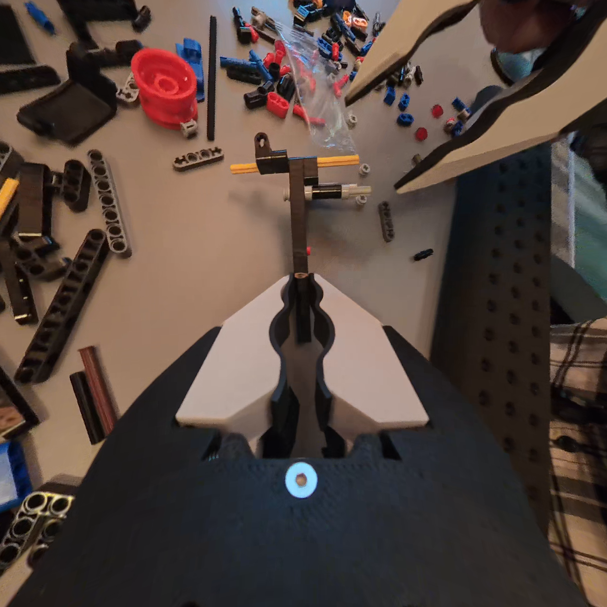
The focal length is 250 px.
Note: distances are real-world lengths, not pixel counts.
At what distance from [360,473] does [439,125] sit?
29.9 cm

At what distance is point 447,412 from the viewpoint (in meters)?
0.07

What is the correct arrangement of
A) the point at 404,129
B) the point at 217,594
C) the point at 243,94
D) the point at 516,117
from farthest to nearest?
the point at 404,129 → the point at 243,94 → the point at 516,117 → the point at 217,594

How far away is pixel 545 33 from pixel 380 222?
0.380ft

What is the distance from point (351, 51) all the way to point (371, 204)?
0.14 metres

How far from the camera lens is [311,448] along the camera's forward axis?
0.458 ft

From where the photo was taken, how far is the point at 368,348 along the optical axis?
3.34 inches

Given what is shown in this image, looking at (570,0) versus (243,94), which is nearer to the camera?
(570,0)

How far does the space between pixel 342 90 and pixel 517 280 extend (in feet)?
0.67

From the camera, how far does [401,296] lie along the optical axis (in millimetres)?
182

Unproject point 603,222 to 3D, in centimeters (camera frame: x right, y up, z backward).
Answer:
(220.4, 59.8, -187.0)

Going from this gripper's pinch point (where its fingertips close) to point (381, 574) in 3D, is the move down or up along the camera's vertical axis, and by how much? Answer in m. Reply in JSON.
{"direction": "down", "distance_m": 0.057}

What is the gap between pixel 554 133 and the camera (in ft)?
0.34

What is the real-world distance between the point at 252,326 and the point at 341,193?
93 millimetres

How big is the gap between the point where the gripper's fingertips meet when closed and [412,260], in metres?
0.09

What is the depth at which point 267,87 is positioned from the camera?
0.560 feet

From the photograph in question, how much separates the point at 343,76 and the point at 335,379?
0.24 metres

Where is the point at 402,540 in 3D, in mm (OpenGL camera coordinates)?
(16, -39, -42)

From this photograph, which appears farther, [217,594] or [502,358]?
[502,358]

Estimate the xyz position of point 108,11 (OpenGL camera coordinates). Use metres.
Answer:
(-0.112, 0.168, -0.147)

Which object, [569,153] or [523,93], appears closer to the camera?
[523,93]

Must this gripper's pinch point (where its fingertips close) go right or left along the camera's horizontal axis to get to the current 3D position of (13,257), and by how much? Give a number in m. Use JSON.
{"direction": "left", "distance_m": 0.122}

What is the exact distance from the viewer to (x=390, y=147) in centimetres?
21.1

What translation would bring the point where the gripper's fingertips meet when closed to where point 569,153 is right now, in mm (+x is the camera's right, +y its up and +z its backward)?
(1994, 1105, -1755)

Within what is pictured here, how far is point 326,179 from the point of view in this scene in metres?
0.18

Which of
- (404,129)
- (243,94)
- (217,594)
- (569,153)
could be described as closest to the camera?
(217,594)

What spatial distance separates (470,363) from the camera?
0.544 feet
